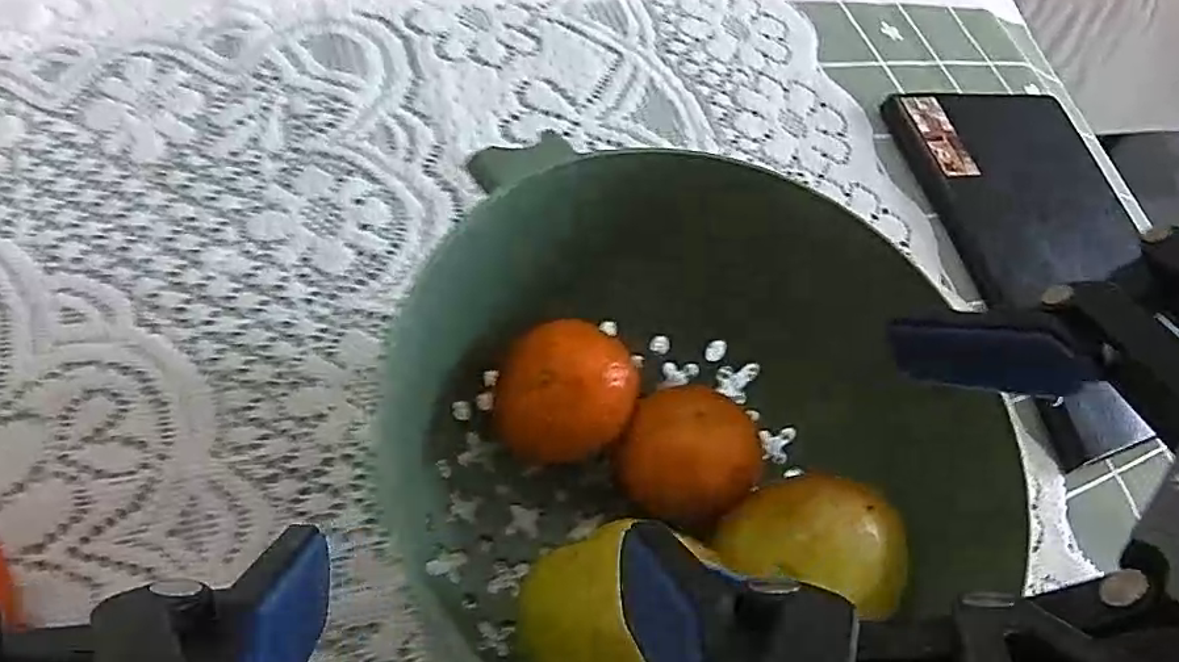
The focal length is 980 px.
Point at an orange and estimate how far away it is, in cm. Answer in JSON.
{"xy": [567, 380], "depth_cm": 29.7}
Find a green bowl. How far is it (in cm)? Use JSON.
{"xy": [698, 250], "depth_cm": 32.4}
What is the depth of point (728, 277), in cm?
33.0
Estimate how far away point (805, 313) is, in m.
0.326
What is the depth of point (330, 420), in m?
0.317
